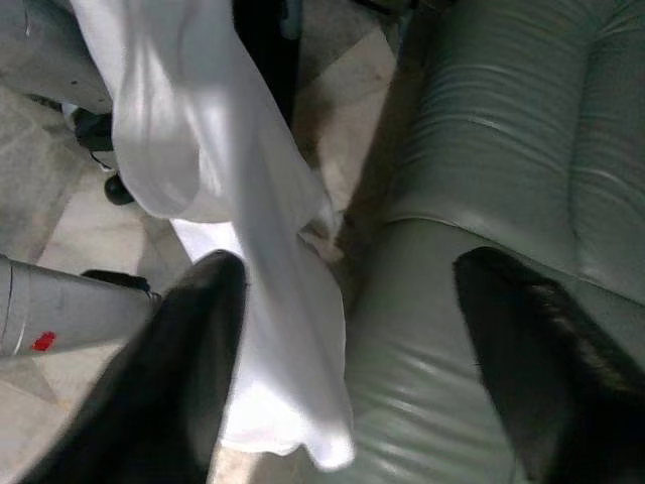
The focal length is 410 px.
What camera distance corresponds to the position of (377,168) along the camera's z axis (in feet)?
2.96

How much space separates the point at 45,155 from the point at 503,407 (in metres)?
0.99

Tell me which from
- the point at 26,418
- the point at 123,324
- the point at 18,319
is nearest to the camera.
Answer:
the point at 18,319

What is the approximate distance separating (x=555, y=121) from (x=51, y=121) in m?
0.94

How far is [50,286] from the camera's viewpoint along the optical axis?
0.34 meters

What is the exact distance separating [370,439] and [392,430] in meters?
0.03

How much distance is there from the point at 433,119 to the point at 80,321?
1.600 feet

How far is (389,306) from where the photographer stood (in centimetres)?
48.7

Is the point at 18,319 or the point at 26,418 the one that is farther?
the point at 26,418

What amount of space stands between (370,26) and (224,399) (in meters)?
1.05

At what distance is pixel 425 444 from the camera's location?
1.442ft

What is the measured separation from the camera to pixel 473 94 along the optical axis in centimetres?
54.8

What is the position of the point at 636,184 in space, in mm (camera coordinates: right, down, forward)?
(432, -73, 559)

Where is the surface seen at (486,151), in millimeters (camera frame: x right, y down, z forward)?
(210, -110, 524)

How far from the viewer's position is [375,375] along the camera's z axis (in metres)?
0.46

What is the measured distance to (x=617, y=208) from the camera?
0.55 m

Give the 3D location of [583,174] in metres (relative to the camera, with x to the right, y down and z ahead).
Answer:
(0.354, -0.084, 0.553)

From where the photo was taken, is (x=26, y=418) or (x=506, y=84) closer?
(x=506, y=84)

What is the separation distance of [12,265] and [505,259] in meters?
0.36

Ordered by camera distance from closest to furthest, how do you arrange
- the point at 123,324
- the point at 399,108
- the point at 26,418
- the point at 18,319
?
the point at 18,319 < the point at 123,324 < the point at 26,418 < the point at 399,108

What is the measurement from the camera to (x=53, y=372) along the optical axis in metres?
0.76

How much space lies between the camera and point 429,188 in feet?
1.71

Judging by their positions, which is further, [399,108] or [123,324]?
[399,108]
